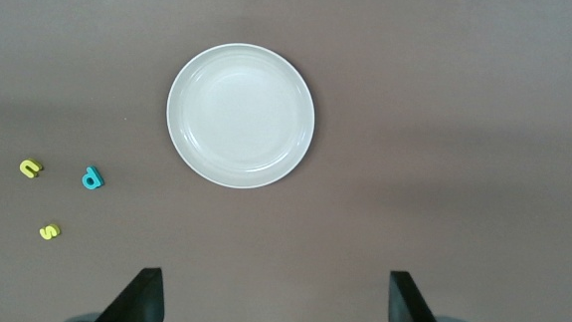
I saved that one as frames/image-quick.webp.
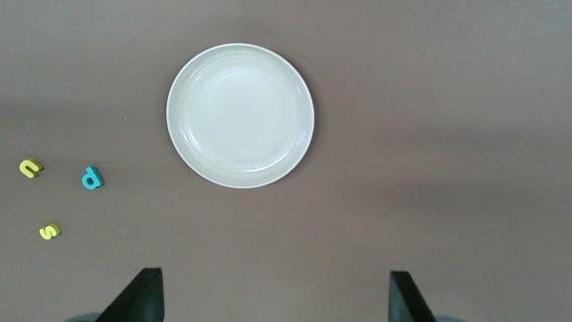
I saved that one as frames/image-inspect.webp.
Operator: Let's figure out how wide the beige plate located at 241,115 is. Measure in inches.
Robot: 7.9 in
